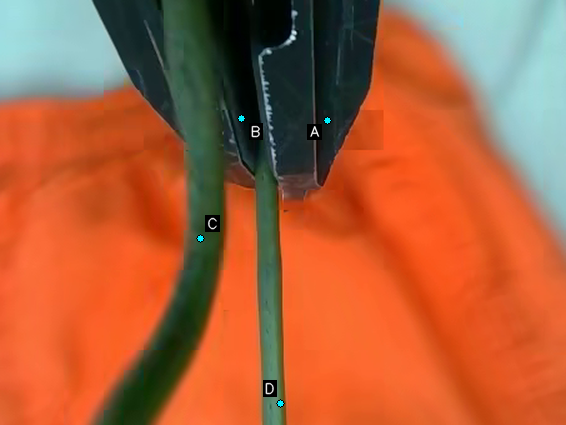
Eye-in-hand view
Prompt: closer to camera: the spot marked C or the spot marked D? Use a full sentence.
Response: Depth-wise, of the spot marked C and the spot marked D, the nearer is the spot marked C.

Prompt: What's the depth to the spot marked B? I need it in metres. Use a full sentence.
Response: Seen from the camera, the spot marked B lies at a depth of 0.070 m.

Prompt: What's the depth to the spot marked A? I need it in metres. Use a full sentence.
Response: The camera sees the spot marked A at a depth of 0.070 m.

